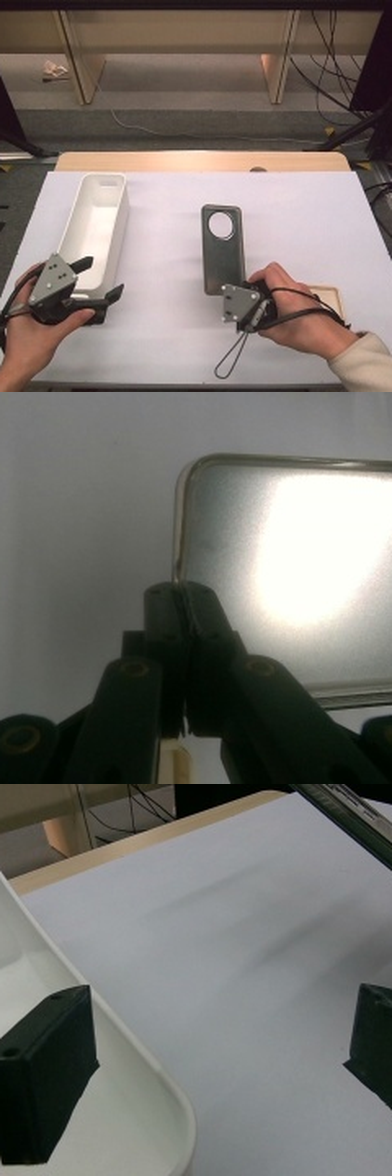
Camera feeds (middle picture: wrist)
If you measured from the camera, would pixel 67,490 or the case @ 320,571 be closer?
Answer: The case @ 320,571 is closer.
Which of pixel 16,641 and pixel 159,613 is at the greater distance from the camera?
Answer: Farther: pixel 16,641
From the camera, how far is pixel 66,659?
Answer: Pixel 66,659 sits about 152 mm away.
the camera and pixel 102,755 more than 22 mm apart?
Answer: yep
